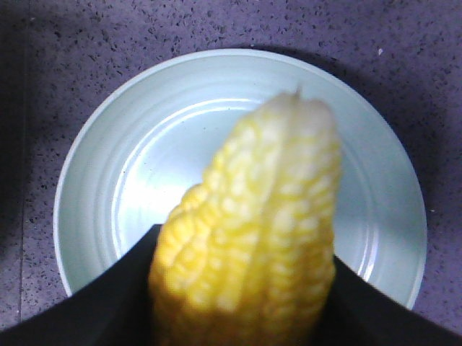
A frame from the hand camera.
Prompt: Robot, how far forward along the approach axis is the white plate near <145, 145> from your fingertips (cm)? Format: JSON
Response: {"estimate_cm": 9.7}

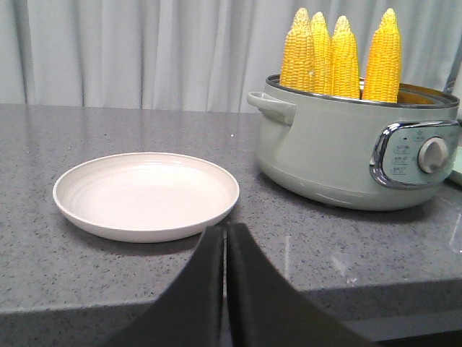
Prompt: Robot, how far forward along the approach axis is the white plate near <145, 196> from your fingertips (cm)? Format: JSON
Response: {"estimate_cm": 26.6}

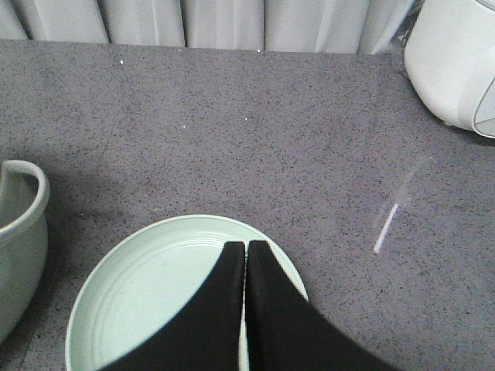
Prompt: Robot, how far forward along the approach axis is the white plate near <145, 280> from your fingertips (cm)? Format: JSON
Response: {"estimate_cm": 19.7}

